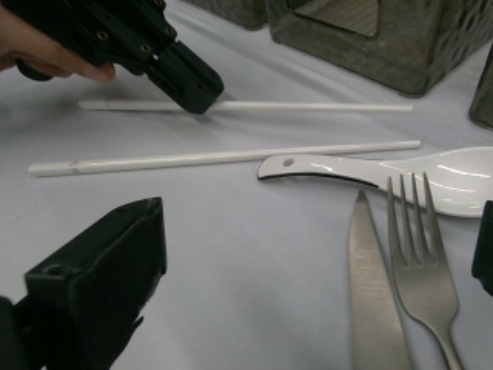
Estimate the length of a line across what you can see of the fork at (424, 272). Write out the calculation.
Real size ≈ 2.4 cm
Endpoints: (394, 280), (448, 267)
Apparent size = √((448 - 394)² + (280 - 267)²) = 56 px
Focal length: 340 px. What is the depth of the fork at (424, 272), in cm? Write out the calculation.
Depth = focal length × real size / apparent size = 340 × 2.4 / 56 = 14.6 cm
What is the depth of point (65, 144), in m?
0.241
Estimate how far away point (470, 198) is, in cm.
15.9
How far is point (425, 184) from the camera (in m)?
0.148
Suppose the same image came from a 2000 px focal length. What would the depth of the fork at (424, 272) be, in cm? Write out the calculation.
Depth = focal length × real size / apparent size = 2000 × 2.4 / 56 = 85.7 cm
